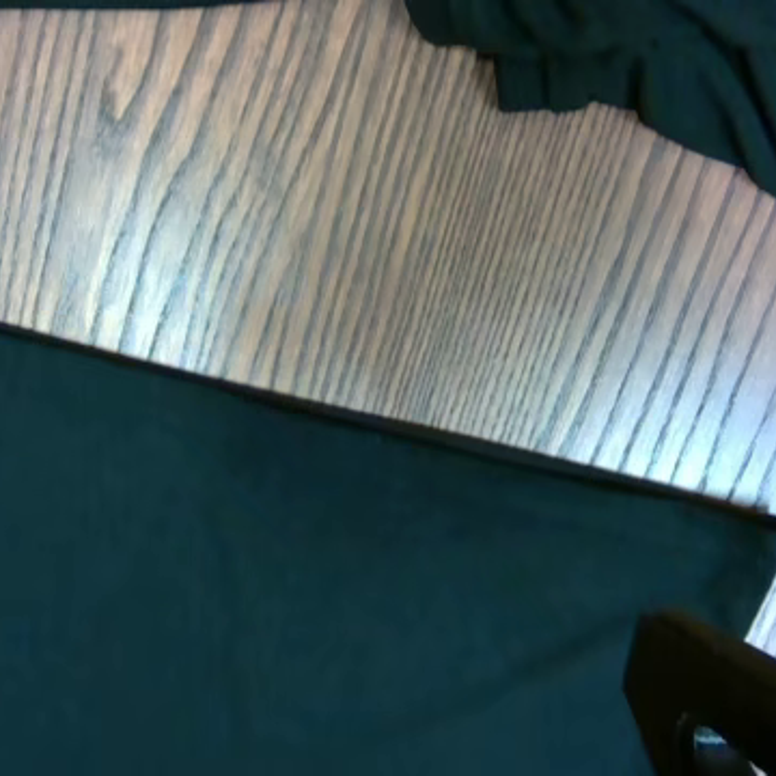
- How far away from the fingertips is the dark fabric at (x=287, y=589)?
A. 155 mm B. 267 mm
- A. 155 mm
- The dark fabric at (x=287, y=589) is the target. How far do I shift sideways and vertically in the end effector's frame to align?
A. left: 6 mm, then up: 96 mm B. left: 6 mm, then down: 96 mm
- B. left: 6 mm, then down: 96 mm
